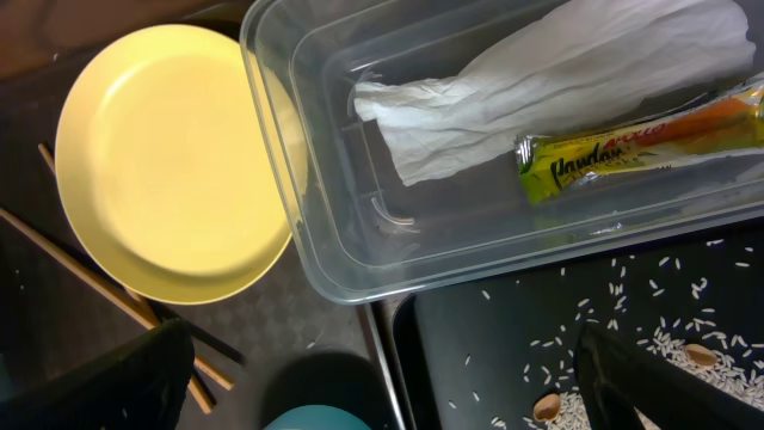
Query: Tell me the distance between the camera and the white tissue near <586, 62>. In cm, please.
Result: 21.1 centimetres
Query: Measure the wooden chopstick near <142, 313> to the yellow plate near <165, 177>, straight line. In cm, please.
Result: 10.4 centimetres
